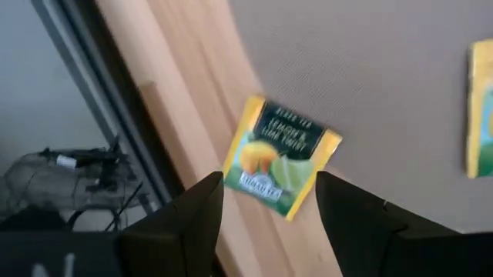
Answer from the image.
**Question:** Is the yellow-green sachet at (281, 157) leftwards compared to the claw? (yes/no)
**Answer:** no

